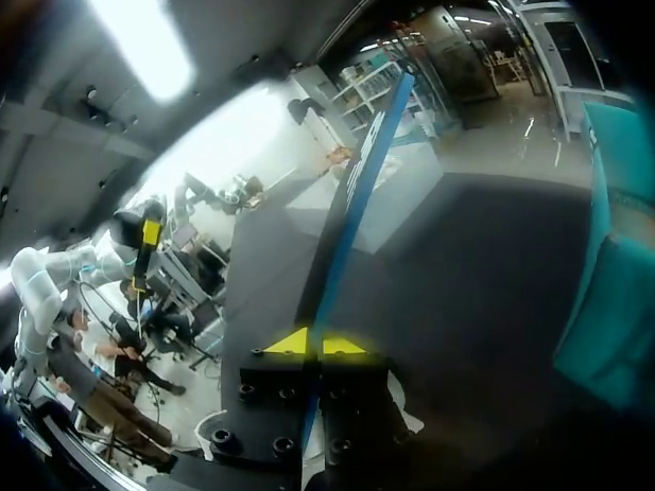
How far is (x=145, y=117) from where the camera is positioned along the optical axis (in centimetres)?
248.0

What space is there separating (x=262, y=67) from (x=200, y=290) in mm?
4786

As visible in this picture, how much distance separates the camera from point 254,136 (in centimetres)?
403.9

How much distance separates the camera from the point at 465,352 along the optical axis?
181 millimetres

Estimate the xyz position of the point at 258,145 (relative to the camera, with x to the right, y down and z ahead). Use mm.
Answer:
(-1397, -2054, 4123)

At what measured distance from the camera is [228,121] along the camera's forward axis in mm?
3756

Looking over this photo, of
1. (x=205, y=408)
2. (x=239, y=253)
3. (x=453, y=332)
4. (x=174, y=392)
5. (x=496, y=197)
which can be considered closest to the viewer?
(x=453, y=332)

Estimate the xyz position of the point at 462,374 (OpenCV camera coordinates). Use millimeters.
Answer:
(135, 127, 165)

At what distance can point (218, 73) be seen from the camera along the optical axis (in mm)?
3153

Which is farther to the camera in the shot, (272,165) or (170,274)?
(272,165)

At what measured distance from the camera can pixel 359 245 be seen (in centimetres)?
44.0

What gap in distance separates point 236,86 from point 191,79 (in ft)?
3.608

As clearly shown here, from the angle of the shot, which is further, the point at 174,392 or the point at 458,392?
the point at 174,392

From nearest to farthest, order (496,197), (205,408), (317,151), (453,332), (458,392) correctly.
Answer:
(458,392) < (453,332) < (496,197) < (205,408) < (317,151)

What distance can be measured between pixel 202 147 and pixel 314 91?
2786 mm

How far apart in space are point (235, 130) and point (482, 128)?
4452 millimetres

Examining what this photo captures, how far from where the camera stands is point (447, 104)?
2557 mm

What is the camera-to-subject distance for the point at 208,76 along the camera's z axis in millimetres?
3027

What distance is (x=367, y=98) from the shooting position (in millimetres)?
3367

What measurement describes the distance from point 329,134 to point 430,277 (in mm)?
5053

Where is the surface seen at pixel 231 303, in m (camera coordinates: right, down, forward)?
(-0.289, 0.178, 0.621)

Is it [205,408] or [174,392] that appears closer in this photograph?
[205,408]

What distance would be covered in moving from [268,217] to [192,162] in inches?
144.44
